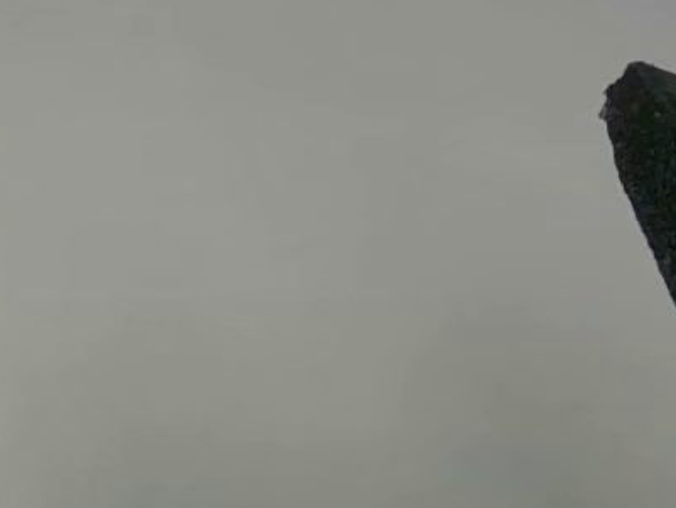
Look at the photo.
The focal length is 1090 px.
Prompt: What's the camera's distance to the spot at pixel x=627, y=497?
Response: 10.1 inches.

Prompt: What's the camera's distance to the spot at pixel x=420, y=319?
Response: 11.1 inches.

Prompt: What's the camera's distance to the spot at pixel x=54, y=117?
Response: 12.4 inches.

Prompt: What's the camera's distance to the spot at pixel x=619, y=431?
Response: 10.6 inches.

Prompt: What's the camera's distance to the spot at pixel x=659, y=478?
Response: 10.3 inches.

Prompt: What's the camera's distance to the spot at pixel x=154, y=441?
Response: 9.7 inches.

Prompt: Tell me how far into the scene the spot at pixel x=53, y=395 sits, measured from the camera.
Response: 9.9 inches.

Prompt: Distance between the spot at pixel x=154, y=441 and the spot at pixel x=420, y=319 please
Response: 2.9 inches.

